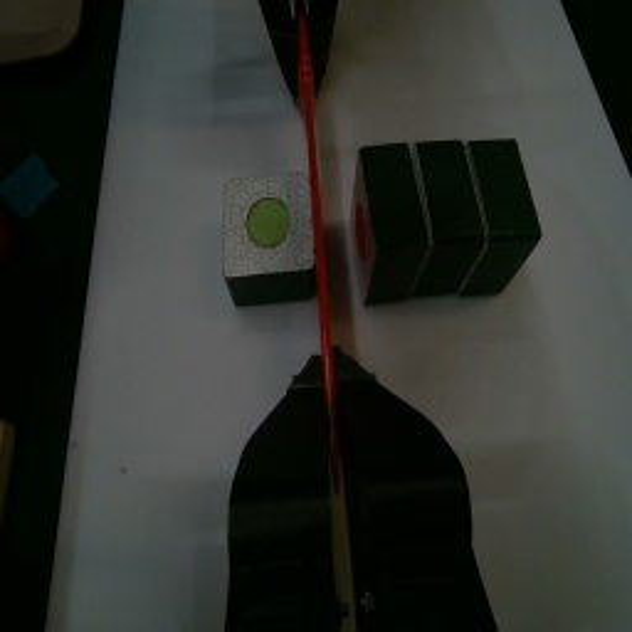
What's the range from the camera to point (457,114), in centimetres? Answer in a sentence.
Looking through the camera, point (457,114) is about 18.5 centimetres away.

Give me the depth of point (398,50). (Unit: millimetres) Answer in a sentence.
In this image, the depth of point (398,50) is roughly 194 millimetres.

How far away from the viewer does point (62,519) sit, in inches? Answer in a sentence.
Measured from the camera, point (62,519) is 5.2 inches away.

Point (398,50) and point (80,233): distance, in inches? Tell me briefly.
Straight-line distance, point (398,50) to point (80,233): 6.6 inches.

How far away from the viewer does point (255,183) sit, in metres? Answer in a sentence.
Relative to the camera, point (255,183) sits at a depth of 0.147 metres.

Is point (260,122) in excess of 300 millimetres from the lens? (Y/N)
N.

